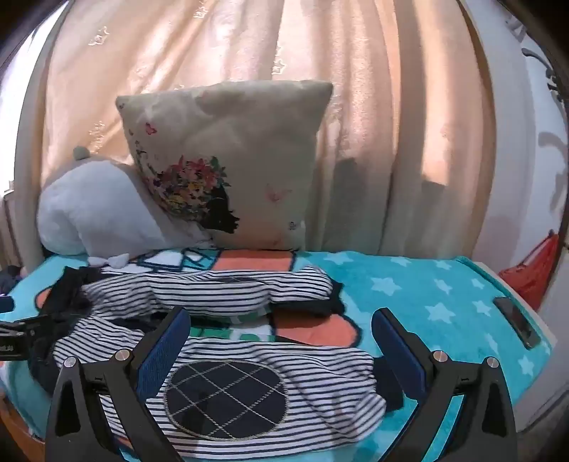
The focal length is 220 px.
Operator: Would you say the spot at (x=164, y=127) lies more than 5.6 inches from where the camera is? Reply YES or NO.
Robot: YES
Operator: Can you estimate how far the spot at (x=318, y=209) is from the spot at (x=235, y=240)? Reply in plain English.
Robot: Approximately 6.5 inches.
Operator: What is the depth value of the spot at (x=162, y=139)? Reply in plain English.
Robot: 10.6 inches.
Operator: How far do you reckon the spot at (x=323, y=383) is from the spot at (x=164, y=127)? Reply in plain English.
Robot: ~14.9 inches
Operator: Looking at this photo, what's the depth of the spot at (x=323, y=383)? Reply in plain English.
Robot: That's 6.3 inches.
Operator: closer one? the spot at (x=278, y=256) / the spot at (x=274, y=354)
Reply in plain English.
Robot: I'd say the spot at (x=274, y=354).
